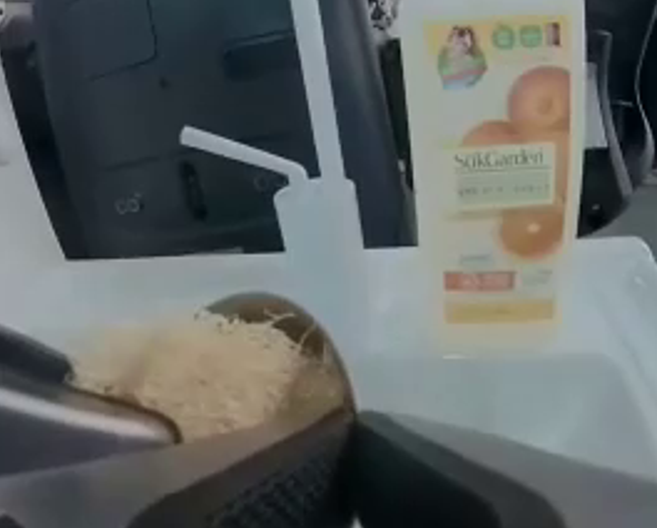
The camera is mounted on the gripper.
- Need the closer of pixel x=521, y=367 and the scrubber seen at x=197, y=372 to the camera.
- The scrubber seen at x=197, y=372
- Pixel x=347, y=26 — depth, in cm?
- About 44.4 cm
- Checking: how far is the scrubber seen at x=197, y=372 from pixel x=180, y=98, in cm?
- About 46.5 cm
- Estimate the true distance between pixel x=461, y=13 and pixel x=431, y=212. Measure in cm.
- About 10.6 cm
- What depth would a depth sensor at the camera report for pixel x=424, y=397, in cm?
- About 25.5 cm
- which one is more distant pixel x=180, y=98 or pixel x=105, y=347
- Pixel x=180, y=98
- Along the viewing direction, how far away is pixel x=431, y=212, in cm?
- About 20.5 cm
